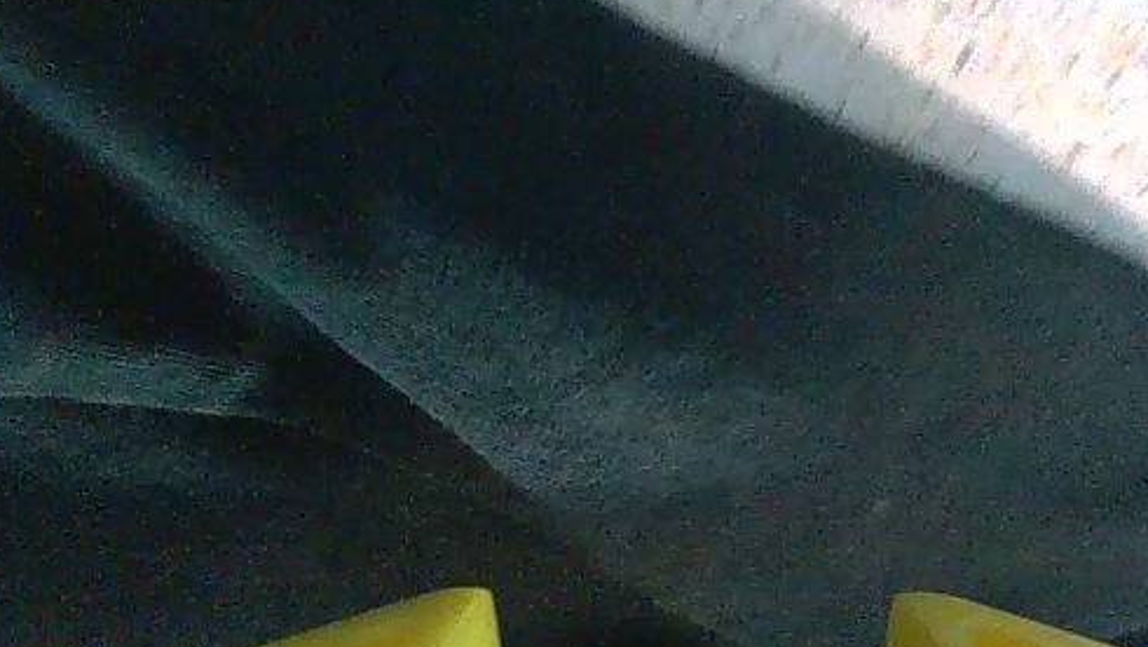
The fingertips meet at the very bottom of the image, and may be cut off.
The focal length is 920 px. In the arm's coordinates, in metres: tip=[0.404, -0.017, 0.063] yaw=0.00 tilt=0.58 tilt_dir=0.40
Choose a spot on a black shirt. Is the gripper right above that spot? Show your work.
Black shirt: pixel (636, 402)
Where the gripper would land: (531, 474)
Gap right in the image: about 0.017 m
Gap up in the image: about 0.008 m
Image right, in the arm's axes = (cos(yaw), sin(yaw)) = (cos(0.00), sin(0.00)) = (1.000, 0.000)
Image up, in the arm's axes = (-sin(yaw), cos(yaw)) = (0.000, 1.000)
Move = gap right * image right + gap up * image up = 0.017 * (1.000, 0.000) + 0.008 * (0.000, 1.000) = (0.017, 0.008) m
Goal = tip + move = (0.404, -0.017) + (0.017, 0.008) = (0.421, -0.009) m
Length of the move = sqrt(0.017^2 + 0.008^2) = 0.019 m
Lined up (within 0.02 m)? 0.019 < 0.02, so yes
